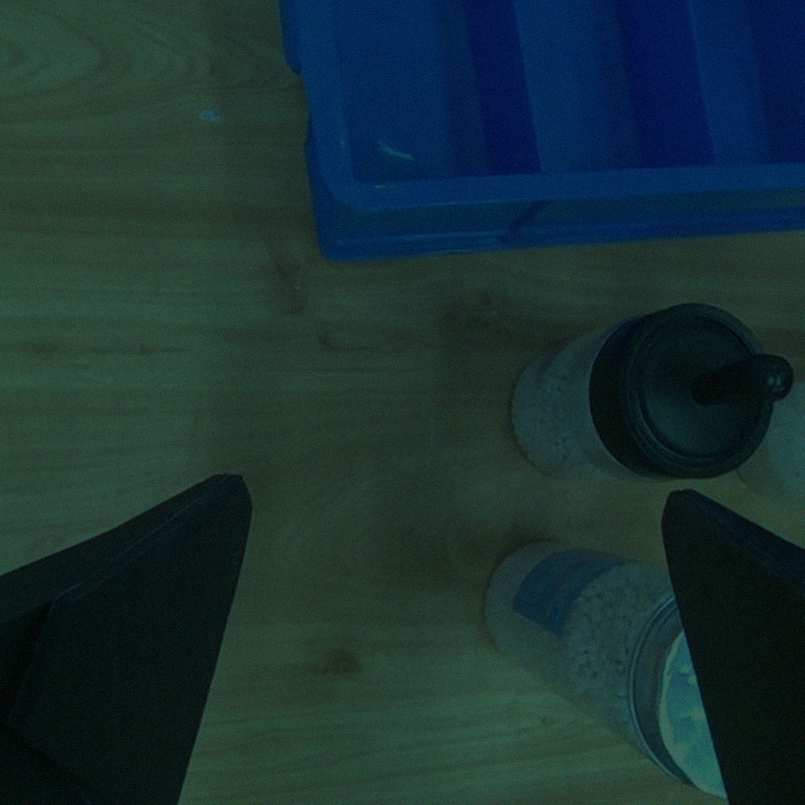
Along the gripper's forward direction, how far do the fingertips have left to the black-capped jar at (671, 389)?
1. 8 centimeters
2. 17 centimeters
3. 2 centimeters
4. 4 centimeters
1. 8 centimeters

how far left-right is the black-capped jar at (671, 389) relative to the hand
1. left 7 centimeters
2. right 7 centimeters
2. right 7 centimeters

